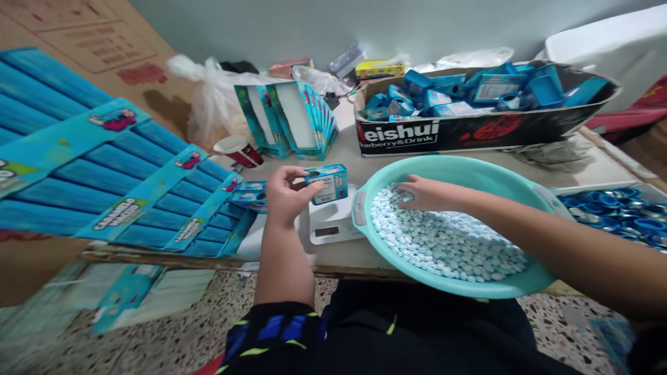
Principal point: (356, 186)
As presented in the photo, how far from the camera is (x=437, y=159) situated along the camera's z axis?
34.6cm

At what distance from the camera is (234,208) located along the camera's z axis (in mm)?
386

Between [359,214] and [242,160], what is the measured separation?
47.2 cm

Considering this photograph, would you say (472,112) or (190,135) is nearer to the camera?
(472,112)

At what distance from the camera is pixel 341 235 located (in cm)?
35.5

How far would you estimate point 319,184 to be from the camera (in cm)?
28.0

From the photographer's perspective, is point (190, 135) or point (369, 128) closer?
point (369, 128)

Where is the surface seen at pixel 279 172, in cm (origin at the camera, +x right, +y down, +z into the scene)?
(-12.2, -2.9, 26.3)

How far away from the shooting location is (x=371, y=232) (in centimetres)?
26.8

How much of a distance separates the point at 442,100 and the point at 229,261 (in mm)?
751

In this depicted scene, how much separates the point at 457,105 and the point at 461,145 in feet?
0.414

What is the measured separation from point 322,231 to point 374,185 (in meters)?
0.179

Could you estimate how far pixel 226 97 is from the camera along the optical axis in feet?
1.808

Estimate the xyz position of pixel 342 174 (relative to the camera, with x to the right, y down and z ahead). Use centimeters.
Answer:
(-2.5, -2.7, 30.3)

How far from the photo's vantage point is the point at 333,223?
14.81 inches

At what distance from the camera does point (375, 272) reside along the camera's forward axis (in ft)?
1.017

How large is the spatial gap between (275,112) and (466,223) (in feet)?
1.886

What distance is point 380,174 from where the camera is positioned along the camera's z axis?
33.5cm

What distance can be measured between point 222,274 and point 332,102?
59.67 inches

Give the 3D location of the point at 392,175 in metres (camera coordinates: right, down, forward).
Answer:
(0.078, -0.030, 0.359)
